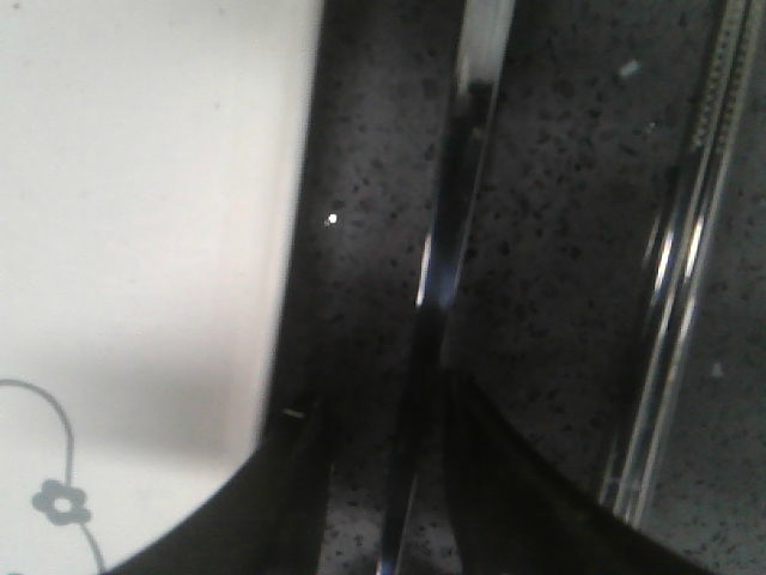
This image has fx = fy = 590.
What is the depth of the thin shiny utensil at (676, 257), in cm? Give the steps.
True size ≈ 1.2 cm
Endpoints: (647, 251), (704, 264)
Size in pixels = √((704 − 647)² + (264 − 251)²) = 58 px
Distance = focal length × true size ÷ size in pixels = 590 × 1.2 ÷ 58 = 12.2 cm
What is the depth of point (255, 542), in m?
0.067
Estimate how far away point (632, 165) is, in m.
0.115
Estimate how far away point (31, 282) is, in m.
0.114
